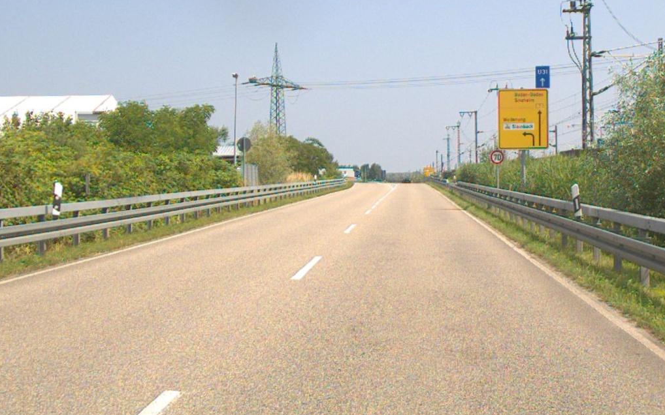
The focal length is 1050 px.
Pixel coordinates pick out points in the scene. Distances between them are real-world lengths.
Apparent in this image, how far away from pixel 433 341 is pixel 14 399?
3695 millimetres

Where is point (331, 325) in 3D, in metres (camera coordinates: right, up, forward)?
(-0.01, -1.11, 10.42)

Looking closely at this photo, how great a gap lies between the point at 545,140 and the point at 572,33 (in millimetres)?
16512

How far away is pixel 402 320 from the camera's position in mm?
10674

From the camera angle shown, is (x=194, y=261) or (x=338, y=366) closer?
(x=338, y=366)

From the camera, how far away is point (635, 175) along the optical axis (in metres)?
21.5

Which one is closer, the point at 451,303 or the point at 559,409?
the point at 559,409

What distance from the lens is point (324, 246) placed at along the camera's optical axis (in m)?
20.6

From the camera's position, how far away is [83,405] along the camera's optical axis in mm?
7052

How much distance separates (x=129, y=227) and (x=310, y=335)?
54.2ft

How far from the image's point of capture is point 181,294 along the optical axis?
12.9 m

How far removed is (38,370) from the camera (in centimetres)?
817

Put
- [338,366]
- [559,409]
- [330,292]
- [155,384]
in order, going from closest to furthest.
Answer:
[559,409] < [155,384] < [338,366] < [330,292]

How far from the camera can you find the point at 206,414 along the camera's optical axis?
6.77 meters

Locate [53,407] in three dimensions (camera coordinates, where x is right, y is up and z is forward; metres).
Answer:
(-1.78, -1.22, 7.01)

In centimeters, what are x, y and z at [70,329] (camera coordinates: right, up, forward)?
(-244, -109, 1017)

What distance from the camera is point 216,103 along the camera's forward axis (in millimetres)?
43505

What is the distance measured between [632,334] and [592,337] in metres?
0.43

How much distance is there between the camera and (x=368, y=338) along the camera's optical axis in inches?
378

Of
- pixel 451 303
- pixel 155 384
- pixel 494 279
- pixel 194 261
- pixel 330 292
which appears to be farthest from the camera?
pixel 194 261

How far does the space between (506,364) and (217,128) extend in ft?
132

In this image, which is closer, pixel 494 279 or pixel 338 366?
pixel 338 366

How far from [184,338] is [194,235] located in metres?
14.7
